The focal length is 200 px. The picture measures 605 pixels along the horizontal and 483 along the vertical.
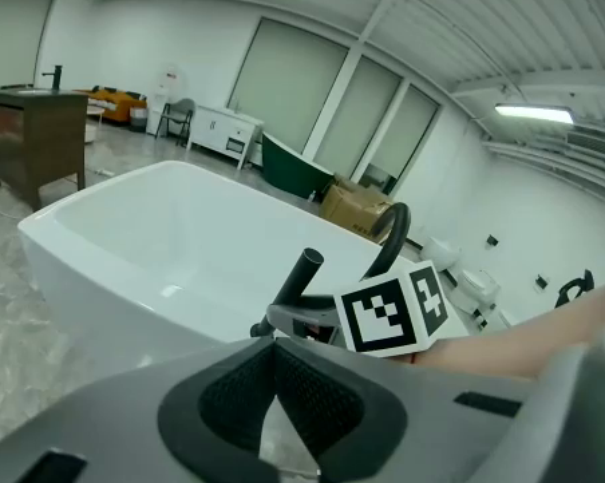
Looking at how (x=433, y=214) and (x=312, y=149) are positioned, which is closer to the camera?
(x=312, y=149)

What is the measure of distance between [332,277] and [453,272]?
11.830ft

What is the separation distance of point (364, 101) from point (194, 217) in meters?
3.48

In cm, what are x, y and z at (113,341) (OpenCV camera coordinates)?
(-40.9, 22.8, 30.5)

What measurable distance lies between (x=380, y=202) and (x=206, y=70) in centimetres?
357.2

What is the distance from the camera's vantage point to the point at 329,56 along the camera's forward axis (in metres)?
2.65

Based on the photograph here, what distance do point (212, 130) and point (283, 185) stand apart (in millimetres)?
1409

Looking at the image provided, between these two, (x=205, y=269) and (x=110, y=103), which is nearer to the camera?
(x=205, y=269)

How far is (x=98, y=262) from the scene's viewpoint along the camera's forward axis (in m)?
0.26

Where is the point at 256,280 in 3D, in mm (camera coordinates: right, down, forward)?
(-228, 196, 982)

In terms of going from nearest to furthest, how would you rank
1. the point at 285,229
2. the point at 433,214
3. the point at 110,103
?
1. the point at 285,229
2. the point at 110,103
3. the point at 433,214

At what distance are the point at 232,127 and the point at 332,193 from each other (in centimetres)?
179.5

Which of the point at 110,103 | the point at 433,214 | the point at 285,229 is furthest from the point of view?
the point at 433,214

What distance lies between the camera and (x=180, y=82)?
8.681 feet

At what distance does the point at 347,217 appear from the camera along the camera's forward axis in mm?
2358

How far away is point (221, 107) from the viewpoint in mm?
2791

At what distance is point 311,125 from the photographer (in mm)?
3193

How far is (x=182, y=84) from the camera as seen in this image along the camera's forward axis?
8.798ft

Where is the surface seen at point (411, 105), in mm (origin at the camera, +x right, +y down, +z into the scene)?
(1954, -2337, 2967)

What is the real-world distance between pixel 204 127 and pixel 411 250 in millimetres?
4175

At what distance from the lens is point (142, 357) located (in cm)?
32.1

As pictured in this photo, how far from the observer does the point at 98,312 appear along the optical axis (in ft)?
0.89
